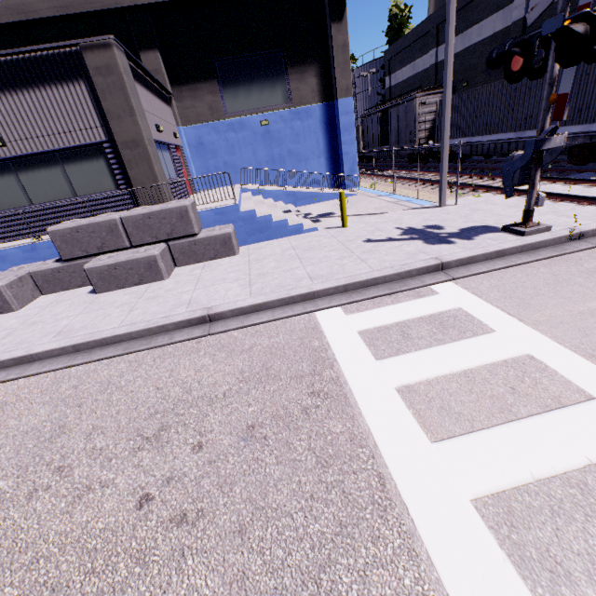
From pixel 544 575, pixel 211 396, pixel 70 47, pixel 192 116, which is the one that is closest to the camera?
pixel 544 575

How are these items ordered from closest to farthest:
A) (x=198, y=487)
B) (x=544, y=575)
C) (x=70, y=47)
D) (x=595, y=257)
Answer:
(x=544, y=575), (x=198, y=487), (x=595, y=257), (x=70, y=47)

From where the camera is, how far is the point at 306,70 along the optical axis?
1688 cm

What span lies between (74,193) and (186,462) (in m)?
11.1

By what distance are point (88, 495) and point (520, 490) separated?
415cm

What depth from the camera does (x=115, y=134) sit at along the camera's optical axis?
968cm

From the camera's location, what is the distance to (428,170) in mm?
18703

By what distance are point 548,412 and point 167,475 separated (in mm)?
4085

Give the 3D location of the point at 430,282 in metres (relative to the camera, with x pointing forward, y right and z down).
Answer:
(6.04, 2.69, -0.31)

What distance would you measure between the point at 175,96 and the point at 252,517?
65.4 feet

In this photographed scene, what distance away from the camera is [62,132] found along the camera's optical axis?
31.5 ft

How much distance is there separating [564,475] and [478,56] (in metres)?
28.7

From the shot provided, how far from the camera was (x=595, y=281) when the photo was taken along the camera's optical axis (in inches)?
204

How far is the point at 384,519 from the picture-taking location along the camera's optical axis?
98.2 inches

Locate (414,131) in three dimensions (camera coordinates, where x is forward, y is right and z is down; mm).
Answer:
(22125, 8677, -12342)

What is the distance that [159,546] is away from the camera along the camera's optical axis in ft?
8.50

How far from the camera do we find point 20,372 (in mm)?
5512

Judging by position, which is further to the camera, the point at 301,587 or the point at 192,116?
the point at 192,116

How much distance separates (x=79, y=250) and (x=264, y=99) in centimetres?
1397

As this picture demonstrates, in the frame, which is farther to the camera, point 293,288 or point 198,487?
point 293,288

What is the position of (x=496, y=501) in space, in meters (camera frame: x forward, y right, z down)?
(2.47, 1.65, 1.69)

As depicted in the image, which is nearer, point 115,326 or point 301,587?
point 301,587

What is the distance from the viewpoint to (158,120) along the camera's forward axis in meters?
12.9
